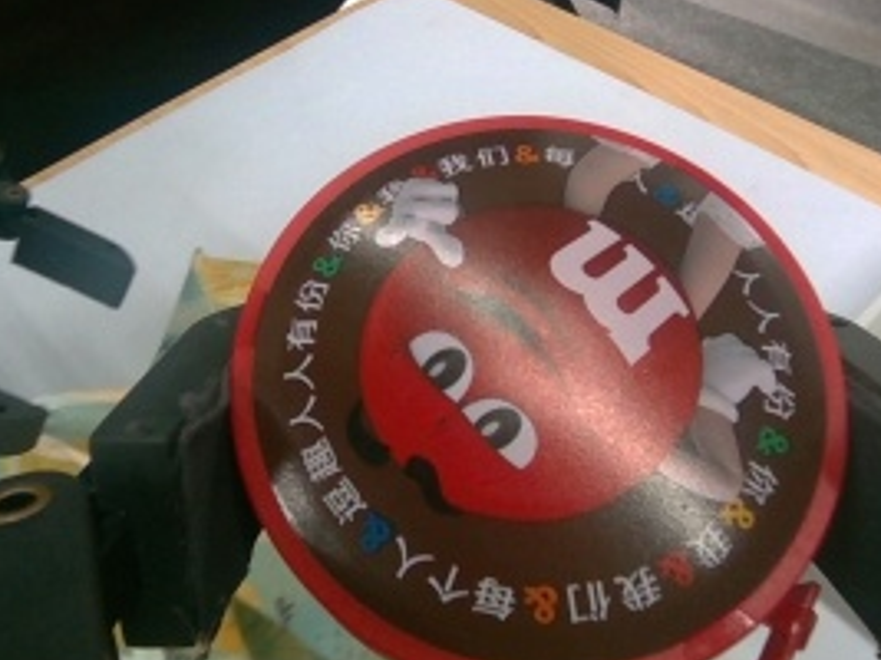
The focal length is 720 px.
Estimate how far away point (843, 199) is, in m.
0.365
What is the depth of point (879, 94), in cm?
142.5
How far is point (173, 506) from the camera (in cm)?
6.7
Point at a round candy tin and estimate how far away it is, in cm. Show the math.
Location: (539, 381)
Edge pixels: (235, 407), (843, 407)
Span in pixels = 843 - 235 = 608 px
Real span ≈ 6.5 cm
Depth = focal length × real span / span in pixels = 720 × 6.5 / 608 = 7.7 cm
